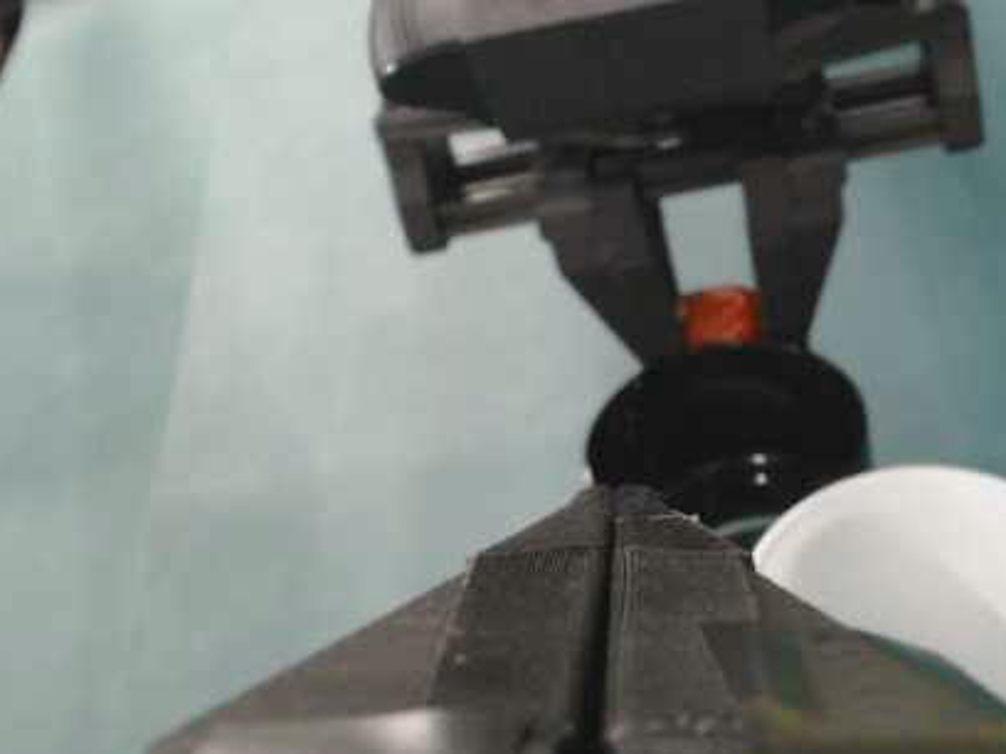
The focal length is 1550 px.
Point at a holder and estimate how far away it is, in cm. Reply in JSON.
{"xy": [726, 437], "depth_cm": 44.0}
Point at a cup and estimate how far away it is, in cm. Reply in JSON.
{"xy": [935, 585], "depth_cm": 37.9}
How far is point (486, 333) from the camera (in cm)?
53.4
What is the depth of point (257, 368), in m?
0.545
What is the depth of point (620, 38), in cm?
30.2
